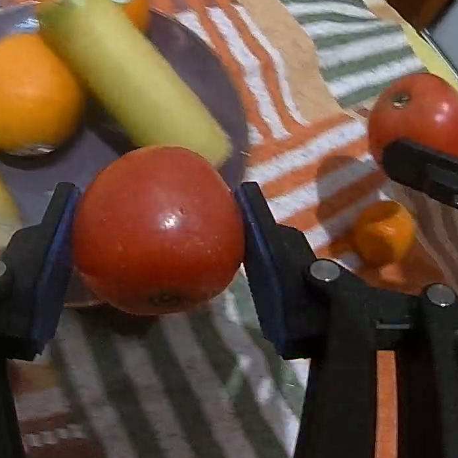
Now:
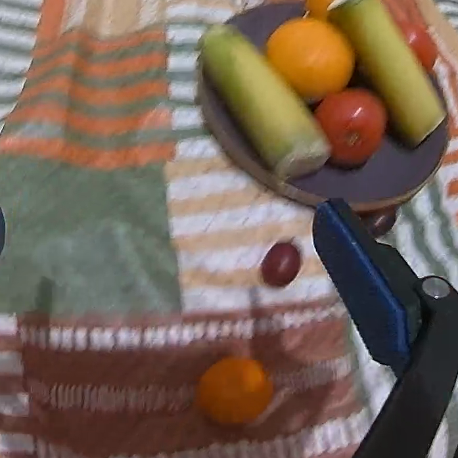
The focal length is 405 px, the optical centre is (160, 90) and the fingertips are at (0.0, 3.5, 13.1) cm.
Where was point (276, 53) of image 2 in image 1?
out of view
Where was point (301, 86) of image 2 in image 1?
out of view
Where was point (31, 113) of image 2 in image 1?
out of view
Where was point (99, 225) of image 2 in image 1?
out of view
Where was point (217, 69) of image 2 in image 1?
out of view
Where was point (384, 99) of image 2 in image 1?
[125, 132]
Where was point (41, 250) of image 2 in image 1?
out of view
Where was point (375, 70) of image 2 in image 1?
[104, 97]
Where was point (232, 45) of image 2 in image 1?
out of view
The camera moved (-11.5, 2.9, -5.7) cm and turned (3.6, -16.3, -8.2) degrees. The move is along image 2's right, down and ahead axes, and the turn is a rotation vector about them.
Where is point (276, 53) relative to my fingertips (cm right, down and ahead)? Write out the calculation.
Same point in image 1: out of view, so can't triangulate
Depth ≈ 25.8 cm
Right of the camera ≈ 7.6 cm
Down from the camera ≈ -2.4 cm
From the fingertips = (right, down, depth) − fingertips = (7.6, -2.4, 25.8) − (0.0, 3.5, 13.1) = (7.6, -5.9, 12.7) cm
Would the fingertips close on that exact spot? no
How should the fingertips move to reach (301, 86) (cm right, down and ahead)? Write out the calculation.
Same point in image 1: out of view, so can't triangulate
Depth ≈ 24.9 cm
Right of the camera ≈ 9.0 cm
Down from the camera ≈ -0.3 cm
From the fingertips = (right, down, depth) − fingertips = (9.0, -0.3, 24.9) − (0.0, 3.5, 13.1) = (9.0, -3.8, 11.8) cm
Would the fingertips close on that exact spot? no
